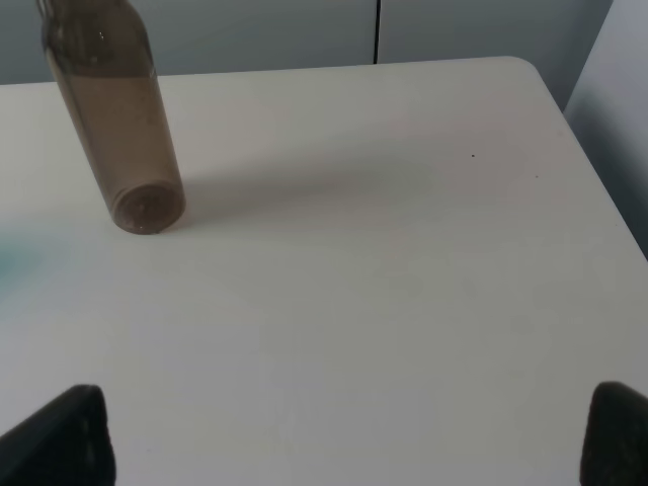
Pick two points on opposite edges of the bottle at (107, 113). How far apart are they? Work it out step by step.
Actual size ≈ 5.8 cm
Endpoints: (73, 122), (161, 101)
Size in the image = √((161 − 73)² + (122 − 101)²) = 90 px
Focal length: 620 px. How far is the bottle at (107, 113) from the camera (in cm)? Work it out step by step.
Distance = focal length × actual size / size in the image = 620 × 5.8 / 90 = 40.0 cm
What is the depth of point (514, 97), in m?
0.610
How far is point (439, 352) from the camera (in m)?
0.410
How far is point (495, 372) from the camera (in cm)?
40.0
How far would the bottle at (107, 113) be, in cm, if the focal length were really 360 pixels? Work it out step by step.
Distance = focal length × actual size / size in the image = 360 × 5.8 / 90 = 23.2 cm
